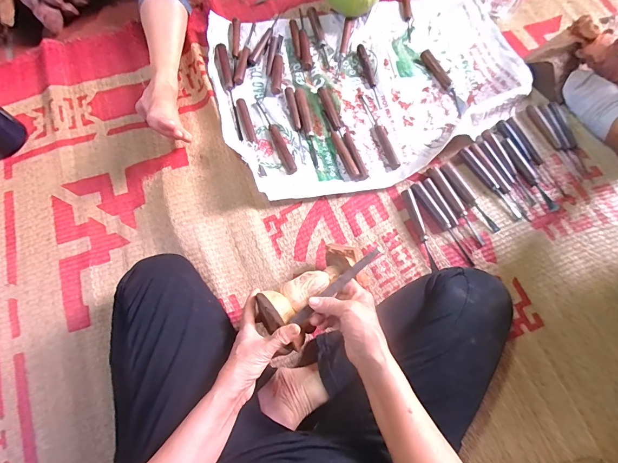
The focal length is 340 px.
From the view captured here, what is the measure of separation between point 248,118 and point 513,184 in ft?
1.808

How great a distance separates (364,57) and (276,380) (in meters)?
0.691

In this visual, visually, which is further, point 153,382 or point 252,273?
point 252,273

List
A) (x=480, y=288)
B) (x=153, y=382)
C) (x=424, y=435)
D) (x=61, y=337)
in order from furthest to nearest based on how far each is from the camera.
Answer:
(x=61, y=337), (x=480, y=288), (x=153, y=382), (x=424, y=435)

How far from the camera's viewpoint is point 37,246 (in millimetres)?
633

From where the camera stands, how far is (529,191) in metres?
0.659

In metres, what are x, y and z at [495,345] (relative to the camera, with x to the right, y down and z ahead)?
(0.262, 0.160, 0.471)

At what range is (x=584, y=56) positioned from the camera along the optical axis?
2.172 feet

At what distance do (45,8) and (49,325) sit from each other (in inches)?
26.61

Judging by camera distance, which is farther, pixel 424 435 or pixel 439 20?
pixel 439 20

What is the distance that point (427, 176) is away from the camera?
667 mm

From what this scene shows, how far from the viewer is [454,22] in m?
0.779

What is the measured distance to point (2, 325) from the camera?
0.585 m

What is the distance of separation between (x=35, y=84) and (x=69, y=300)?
51.0cm

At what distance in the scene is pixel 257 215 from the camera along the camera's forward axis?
65.6 cm

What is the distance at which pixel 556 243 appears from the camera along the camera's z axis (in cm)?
63.6

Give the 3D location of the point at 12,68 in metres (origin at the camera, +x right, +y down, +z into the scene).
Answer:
(-0.652, -0.358, 0.738)

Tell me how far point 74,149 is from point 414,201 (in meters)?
0.707

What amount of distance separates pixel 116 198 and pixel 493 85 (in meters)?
0.815

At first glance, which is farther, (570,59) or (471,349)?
(570,59)

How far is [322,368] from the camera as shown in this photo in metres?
0.522

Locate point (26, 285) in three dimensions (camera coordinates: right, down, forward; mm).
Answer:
(-515, 98, 612)

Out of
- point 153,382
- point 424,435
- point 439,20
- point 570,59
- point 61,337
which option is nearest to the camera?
point 424,435
